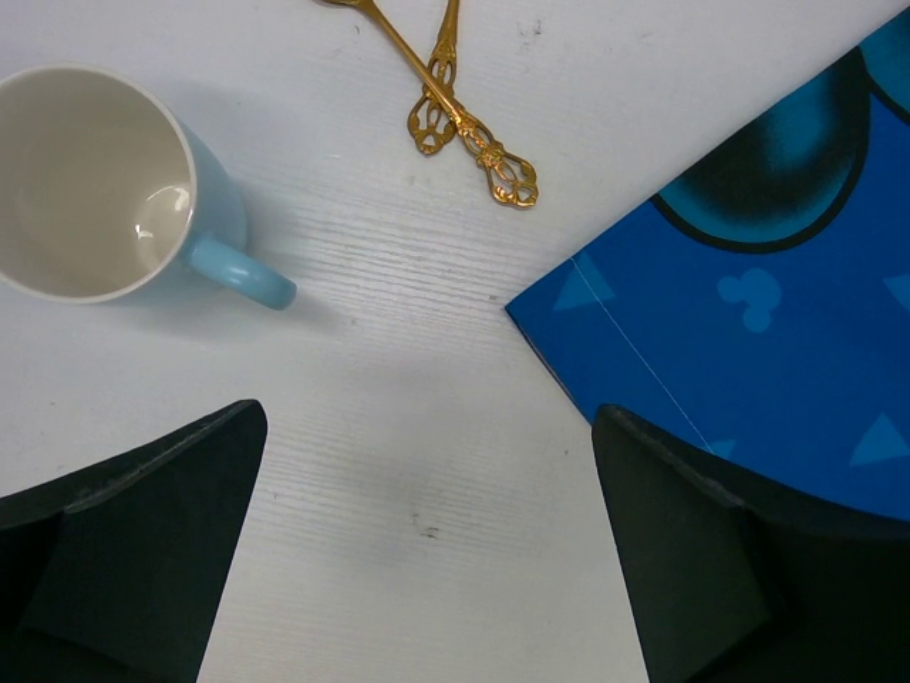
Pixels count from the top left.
[request] Which way should the camera turn, left or right, for the mug at (118, 199) to leave the frame before whatever is at the centre of the current view does?
[reply] right
[request] If this photo were mirrored horizontally, which would appear on the left, the mug at (118, 199) or the gold spoon at (509, 174)?
[reply] the gold spoon
